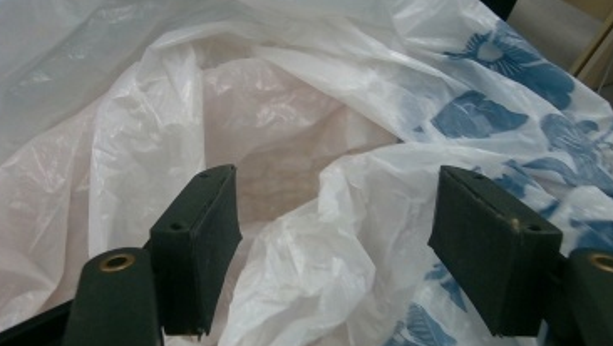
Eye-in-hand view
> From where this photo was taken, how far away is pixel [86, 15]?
I'd estimate 16.1 cm.
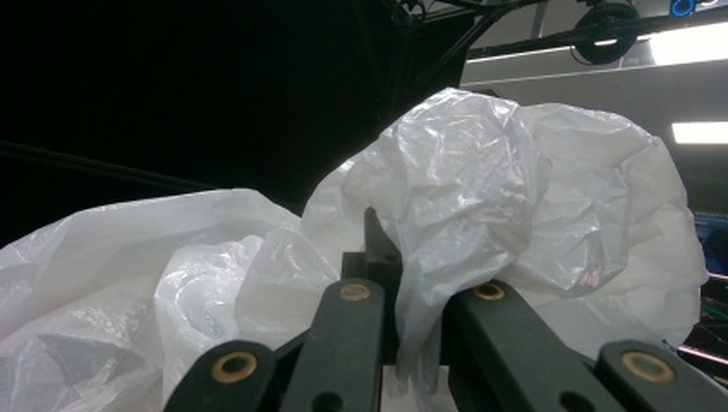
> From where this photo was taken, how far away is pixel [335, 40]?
I'd estimate 139.0 cm.
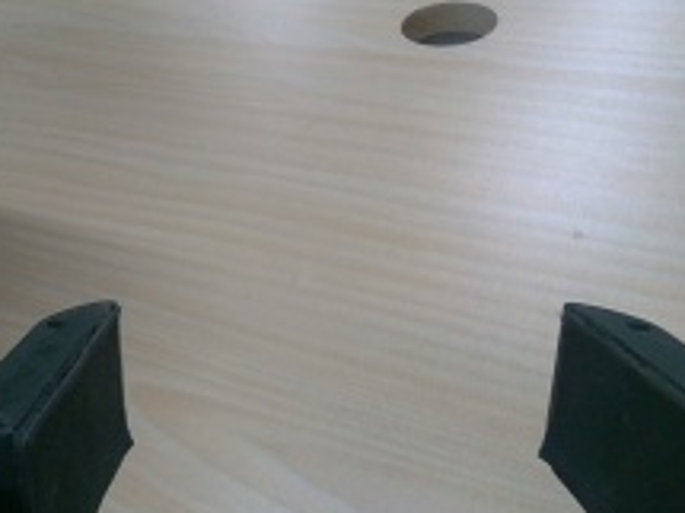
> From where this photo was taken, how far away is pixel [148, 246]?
I'd estimate 27.7 cm.
